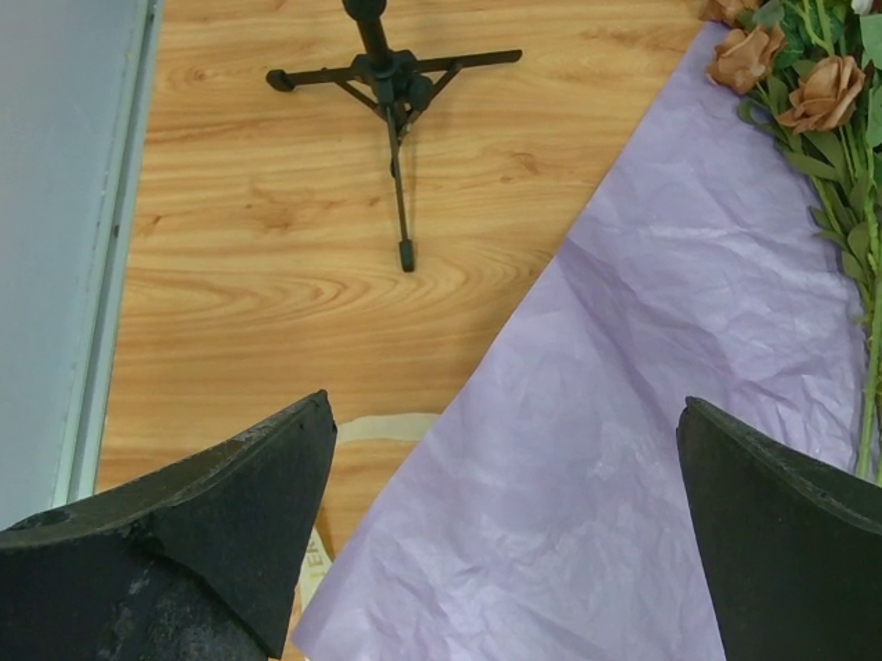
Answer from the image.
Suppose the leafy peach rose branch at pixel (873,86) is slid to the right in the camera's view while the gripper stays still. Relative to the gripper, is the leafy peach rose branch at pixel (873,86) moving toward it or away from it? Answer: Away from it.
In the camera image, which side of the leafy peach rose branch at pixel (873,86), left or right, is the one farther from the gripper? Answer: Right.
